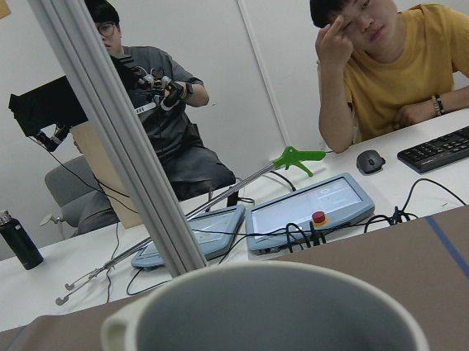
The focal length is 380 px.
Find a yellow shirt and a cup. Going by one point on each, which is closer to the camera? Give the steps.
Yellow shirt: pixel (447, 43), depth ~ 116.3 cm
Cup: pixel (256, 328), depth ~ 14.9 cm
Depths: 14.9 < 116.3
Closer: cup
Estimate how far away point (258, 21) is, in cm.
224.1
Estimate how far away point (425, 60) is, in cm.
119.9
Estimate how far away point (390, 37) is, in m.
1.106
